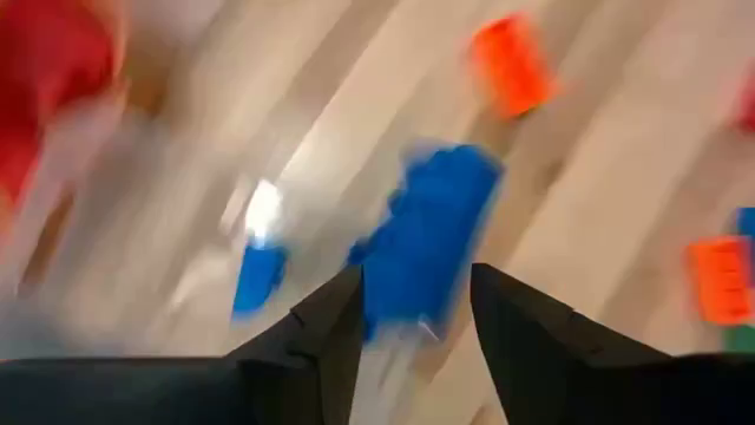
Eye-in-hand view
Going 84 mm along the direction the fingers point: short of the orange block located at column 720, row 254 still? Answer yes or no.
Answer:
yes
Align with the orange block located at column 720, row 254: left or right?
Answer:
right
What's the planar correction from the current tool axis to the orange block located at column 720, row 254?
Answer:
right: 252 mm; down: 72 mm
